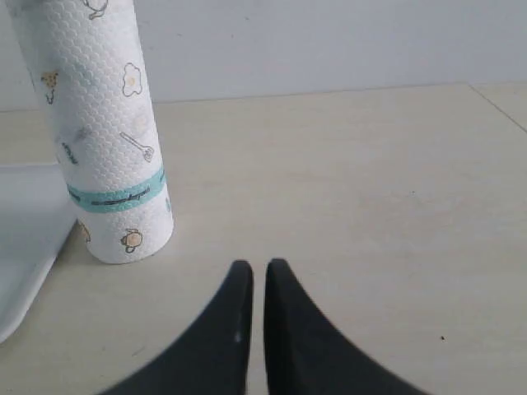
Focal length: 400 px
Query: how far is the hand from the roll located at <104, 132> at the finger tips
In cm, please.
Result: The distance from the fingertips to the roll located at <104, 132> is 22.7cm.
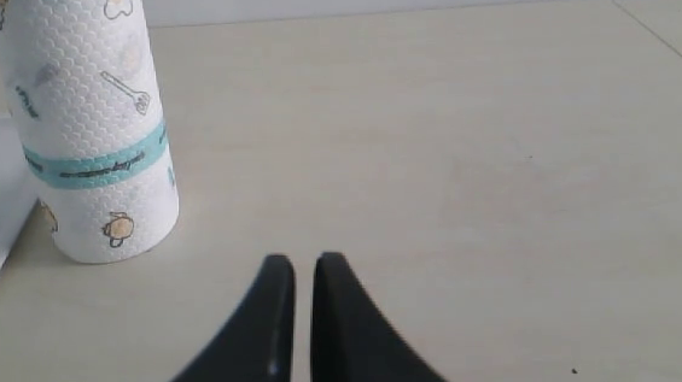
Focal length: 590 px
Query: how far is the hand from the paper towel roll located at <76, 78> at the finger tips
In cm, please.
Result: The distance from the fingertips to the paper towel roll located at <76, 78> is 22.8cm.
